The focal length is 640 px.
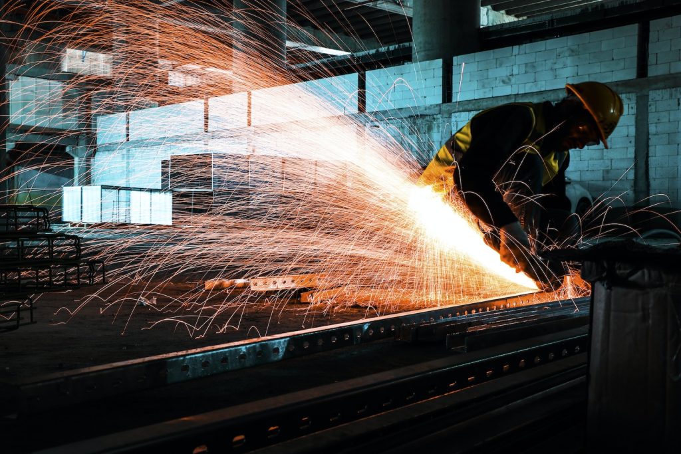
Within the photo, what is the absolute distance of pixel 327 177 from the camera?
938cm

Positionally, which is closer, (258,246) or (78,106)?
(258,246)

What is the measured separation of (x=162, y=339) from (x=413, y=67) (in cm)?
899

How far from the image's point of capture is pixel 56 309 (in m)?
4.75

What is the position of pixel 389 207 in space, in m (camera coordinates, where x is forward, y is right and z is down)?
(5.95, 0.45, -0.19)

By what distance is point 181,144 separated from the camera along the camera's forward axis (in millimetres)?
16234

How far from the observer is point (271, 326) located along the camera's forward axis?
4.09 meters

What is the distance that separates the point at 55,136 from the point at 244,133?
12.3m

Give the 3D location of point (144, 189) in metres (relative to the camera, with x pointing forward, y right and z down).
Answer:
(16.75, -5.11, -0.99)

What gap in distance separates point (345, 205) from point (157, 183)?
1151 centimetres

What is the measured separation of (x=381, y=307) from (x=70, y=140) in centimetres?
1921

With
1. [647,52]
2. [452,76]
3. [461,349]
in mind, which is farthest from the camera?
[452,76]

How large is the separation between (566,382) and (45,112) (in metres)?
22.4

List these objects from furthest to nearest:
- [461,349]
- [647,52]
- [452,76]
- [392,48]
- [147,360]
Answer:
[392,48] → [452,76] → [647,52] → [461,349] → [147,360]

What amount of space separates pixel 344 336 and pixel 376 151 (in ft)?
25.0

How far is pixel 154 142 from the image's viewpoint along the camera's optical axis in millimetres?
17781

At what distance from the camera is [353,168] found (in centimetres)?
712

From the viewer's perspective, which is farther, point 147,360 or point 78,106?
point 78,106

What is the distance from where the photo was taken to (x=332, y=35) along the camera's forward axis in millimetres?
20922

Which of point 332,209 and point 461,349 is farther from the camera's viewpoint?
point 332,209

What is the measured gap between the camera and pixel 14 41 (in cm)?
1980

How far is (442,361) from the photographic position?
2.54m

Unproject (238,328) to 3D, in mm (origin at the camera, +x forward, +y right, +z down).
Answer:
(4008, -637, 635)
